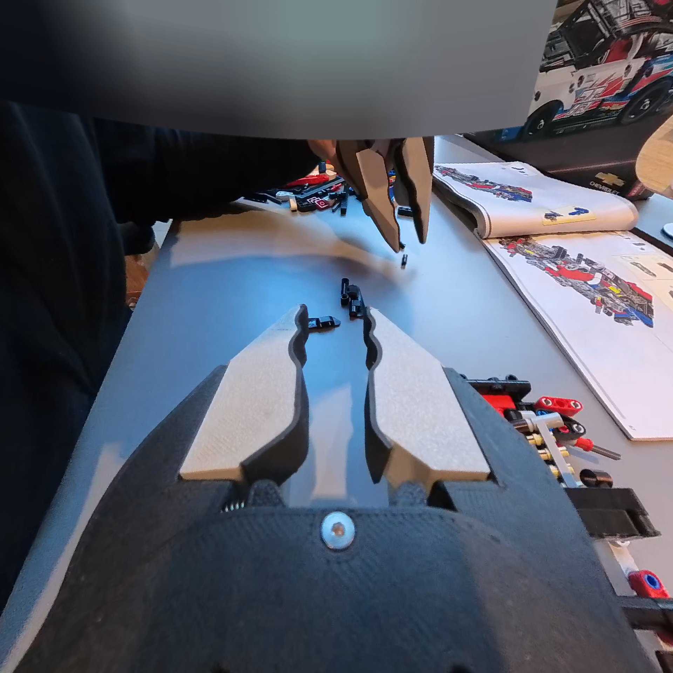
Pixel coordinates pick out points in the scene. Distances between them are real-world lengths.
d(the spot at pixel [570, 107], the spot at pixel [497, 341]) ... 0.48 meters
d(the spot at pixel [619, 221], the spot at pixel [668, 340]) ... 0.19 meters
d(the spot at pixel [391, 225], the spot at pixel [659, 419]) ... 0.25 meters
